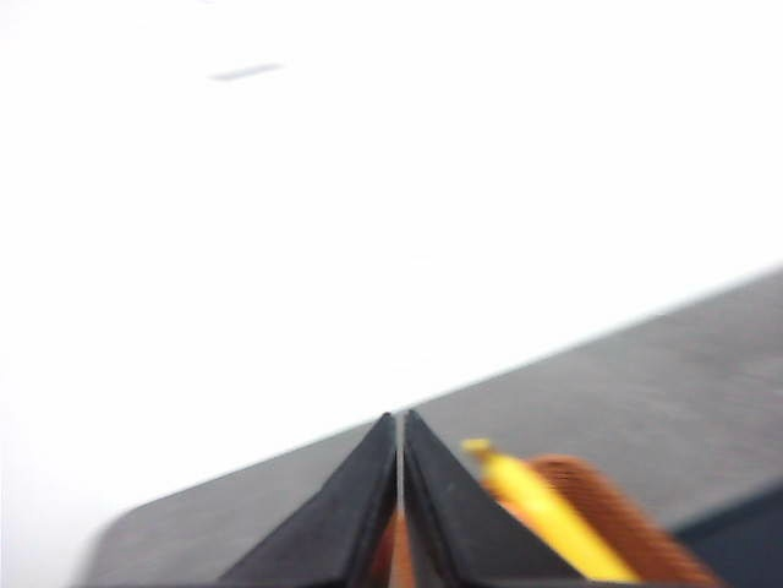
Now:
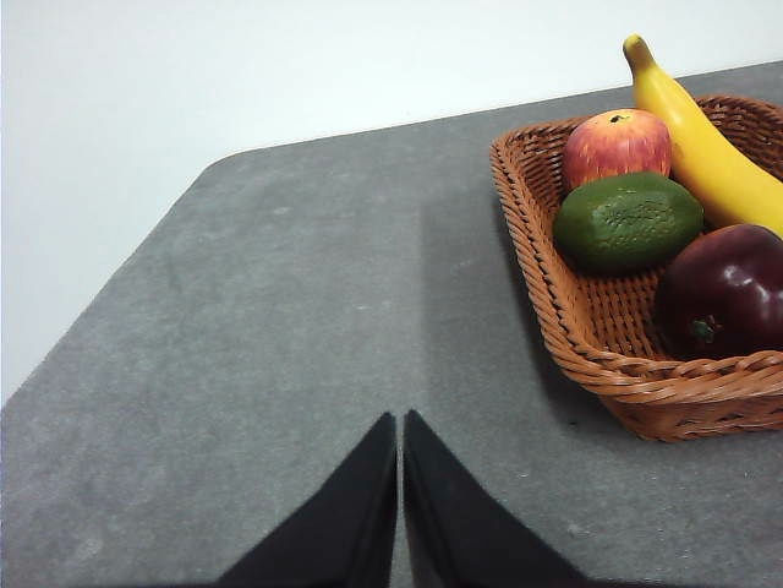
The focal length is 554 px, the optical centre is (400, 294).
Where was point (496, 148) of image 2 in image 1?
hidden
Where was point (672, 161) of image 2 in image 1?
hidden
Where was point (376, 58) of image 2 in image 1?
[245, 405]
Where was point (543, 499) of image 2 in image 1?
out of view
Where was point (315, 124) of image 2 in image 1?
[190, 472]
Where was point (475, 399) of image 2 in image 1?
out of view
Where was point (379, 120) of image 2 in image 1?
[255, 455]
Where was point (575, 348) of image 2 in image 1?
out of view
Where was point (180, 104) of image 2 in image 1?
[44, 486]
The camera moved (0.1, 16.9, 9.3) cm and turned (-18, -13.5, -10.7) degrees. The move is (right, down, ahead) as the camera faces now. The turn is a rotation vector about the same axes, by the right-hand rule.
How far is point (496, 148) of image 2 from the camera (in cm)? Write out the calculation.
Same point in image 1: hidden, so can't triangulate
Depth by eye ≈ 41.4 cm
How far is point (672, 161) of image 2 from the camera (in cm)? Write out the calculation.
Same point in image 1: hidden, so can't triangulate
Depth by eye ≈ 36.9 cm
